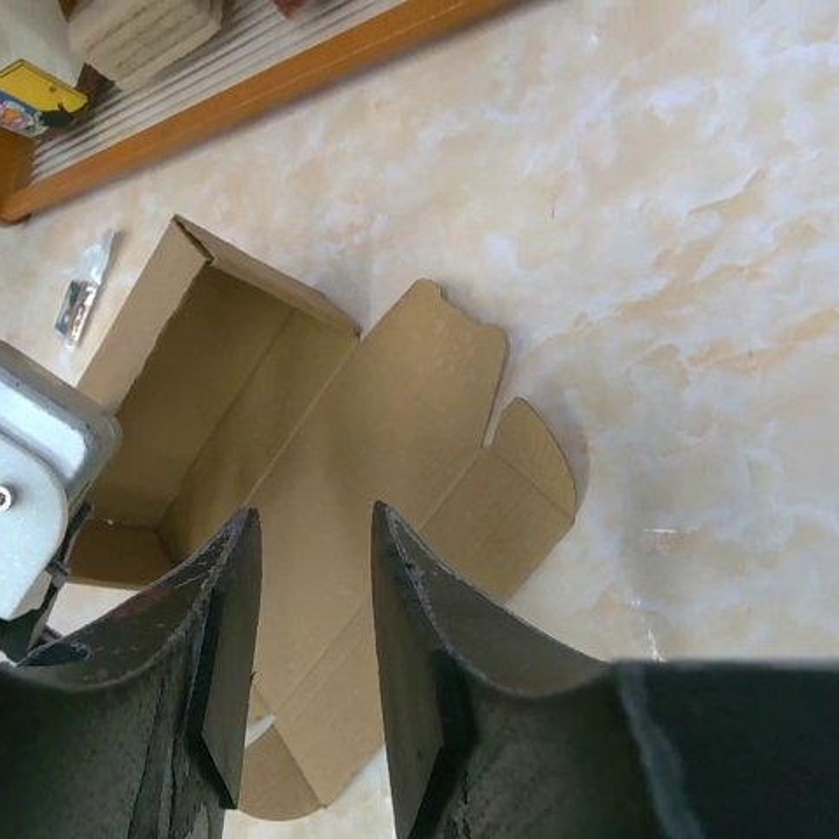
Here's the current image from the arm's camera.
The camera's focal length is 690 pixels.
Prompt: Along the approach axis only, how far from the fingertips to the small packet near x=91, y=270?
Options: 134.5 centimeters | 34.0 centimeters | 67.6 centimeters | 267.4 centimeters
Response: 34.0 centimeters

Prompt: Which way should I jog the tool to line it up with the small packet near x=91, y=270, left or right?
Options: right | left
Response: left

